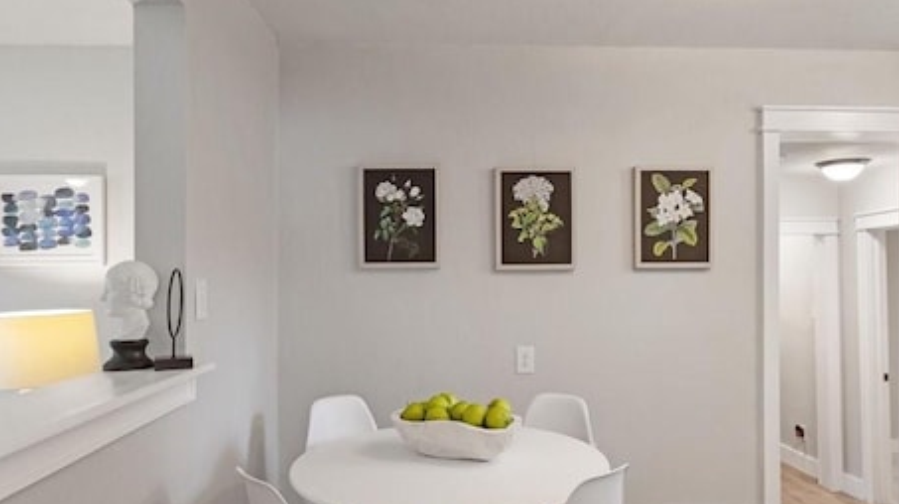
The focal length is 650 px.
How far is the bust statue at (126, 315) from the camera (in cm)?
182.4
